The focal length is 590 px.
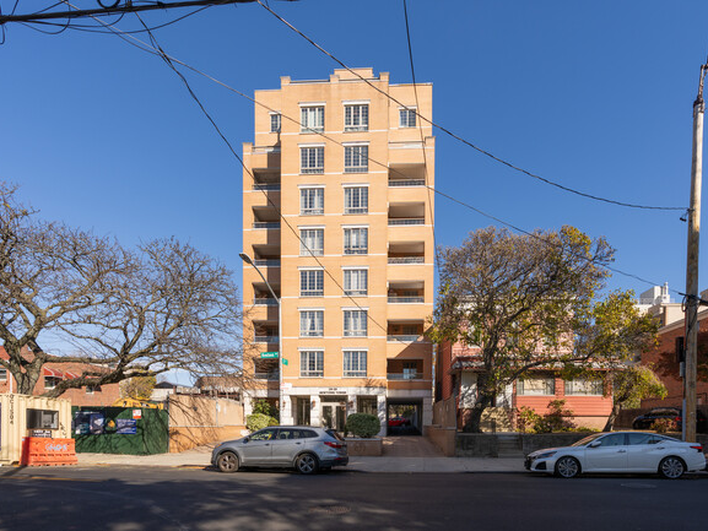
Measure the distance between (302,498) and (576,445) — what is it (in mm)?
8795

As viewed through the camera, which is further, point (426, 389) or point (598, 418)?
point (426, 389)

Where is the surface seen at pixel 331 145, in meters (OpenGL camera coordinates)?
(-1.72, 9.33, -46.07)

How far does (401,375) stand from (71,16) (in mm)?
40303

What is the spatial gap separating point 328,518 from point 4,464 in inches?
611

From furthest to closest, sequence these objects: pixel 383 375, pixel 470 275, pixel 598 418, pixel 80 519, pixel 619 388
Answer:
pixel 383 375 → pixel 598 418 → pixel 619 388 → pixel 470 275 → pixel 80 519

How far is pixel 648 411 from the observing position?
33.2 metres

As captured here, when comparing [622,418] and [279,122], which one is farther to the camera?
[279,122]

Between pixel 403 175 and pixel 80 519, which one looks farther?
pixel 403 175

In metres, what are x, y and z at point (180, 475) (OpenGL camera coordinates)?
(-4.91, -5.95, -16.77)

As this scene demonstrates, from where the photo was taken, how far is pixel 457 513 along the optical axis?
9.91 m

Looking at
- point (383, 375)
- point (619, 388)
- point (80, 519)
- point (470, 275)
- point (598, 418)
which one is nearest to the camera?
point (80, 519)

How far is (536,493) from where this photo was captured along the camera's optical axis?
1251 centimetres

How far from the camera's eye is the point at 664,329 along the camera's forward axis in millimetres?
48475

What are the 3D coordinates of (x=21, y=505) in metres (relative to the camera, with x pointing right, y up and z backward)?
(-5.97, -4.31, -10.55)

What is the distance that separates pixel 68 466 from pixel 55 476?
4393mm

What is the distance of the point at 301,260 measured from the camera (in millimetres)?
45273

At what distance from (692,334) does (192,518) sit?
15821mm

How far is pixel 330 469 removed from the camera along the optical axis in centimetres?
1888

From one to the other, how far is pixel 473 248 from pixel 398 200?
22.6 m

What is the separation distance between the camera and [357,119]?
1823 inches

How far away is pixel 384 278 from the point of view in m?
44.6

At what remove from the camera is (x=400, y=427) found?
47.9 metres
